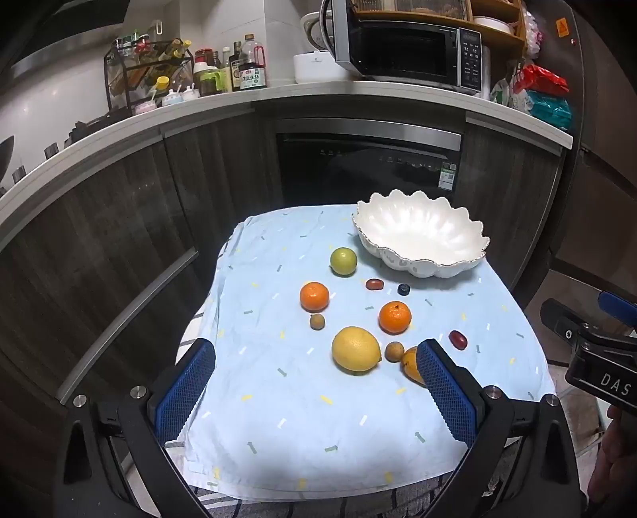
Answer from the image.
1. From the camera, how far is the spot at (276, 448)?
0.221 metres
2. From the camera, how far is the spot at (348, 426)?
0.240 metres
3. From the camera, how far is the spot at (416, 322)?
0.350 metres
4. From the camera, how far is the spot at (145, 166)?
0.412 metres
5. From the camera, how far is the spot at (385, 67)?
0.618 metres
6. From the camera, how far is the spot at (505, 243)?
0.613 metres
